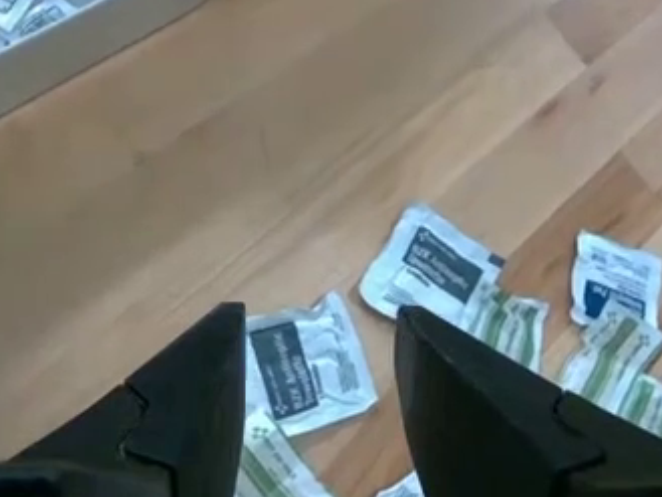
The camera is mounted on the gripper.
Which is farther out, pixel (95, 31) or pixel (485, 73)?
Pixel (485, 73).
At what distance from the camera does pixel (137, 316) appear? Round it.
Approx. 25cm.
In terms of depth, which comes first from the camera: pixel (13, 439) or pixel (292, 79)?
Pixel (13, 439).
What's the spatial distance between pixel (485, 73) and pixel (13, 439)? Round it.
Approx. 27cm.
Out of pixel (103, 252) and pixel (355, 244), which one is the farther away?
Pixel (355, 244).
